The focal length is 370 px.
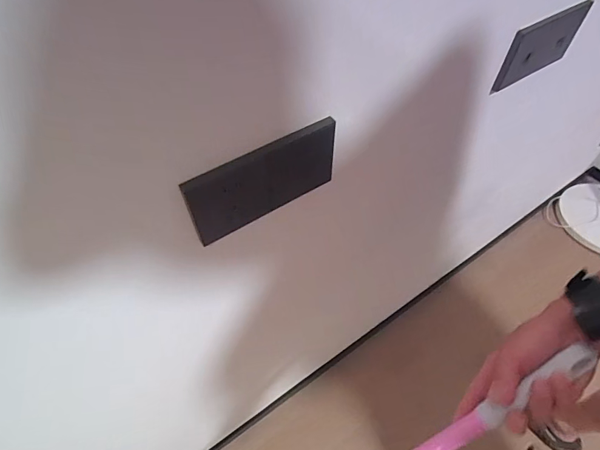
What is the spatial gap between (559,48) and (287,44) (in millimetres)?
523

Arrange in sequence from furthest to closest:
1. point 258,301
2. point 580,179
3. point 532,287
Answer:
point 580,179 → point 532,287 → point 258,301

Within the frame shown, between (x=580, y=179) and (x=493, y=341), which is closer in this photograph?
(x=493, y=341)

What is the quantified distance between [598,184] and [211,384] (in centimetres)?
183.1

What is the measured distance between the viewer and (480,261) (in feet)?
4.78

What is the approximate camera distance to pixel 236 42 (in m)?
0.34

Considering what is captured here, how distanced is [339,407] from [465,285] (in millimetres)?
650

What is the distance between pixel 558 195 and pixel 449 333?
883mm

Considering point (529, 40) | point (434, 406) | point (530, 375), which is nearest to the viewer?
point (530, 375)

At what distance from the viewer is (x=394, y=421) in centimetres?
112.5

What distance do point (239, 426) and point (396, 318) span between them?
2.009ft

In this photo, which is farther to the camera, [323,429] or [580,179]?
[580,179]

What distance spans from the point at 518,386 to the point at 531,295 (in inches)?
46.23

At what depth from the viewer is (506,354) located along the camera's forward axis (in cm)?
41.4

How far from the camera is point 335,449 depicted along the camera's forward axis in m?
1.09

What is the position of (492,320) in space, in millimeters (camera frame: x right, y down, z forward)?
(669, 333, 1296)

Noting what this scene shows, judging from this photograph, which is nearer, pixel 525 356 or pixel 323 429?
pixel 525 356

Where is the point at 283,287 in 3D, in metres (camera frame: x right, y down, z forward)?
(-0.046, 0.171, 1.021)

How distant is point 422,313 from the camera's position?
51.25 inches

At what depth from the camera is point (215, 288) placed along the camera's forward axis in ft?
3.12

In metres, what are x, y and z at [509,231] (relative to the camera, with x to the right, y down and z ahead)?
(0.862, 0.028, 1.536)

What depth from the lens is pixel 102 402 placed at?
0.94m

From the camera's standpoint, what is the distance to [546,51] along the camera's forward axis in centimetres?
59.6
